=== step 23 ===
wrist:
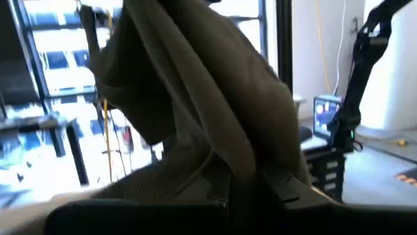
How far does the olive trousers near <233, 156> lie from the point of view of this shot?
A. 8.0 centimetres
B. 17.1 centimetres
A
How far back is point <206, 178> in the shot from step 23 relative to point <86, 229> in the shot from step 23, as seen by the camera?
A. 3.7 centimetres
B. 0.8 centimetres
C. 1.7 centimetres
A
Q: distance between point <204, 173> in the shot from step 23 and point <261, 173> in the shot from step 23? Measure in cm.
2.0 centimetres
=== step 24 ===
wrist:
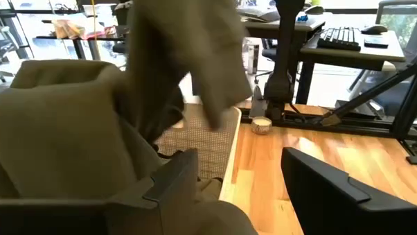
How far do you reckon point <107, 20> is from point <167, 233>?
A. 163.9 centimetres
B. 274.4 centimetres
B
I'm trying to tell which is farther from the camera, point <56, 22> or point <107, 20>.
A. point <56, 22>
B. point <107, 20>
B
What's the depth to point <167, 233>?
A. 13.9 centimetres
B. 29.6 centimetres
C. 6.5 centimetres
C
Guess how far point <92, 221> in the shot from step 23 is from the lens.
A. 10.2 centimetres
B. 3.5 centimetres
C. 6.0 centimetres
B
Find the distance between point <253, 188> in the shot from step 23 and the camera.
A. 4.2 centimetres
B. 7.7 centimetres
B
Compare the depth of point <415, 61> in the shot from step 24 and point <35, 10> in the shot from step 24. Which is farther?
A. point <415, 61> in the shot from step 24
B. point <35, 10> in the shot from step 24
B
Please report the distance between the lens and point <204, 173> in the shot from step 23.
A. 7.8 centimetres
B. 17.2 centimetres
A
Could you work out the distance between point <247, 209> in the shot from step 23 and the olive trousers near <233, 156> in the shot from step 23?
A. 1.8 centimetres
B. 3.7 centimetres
A
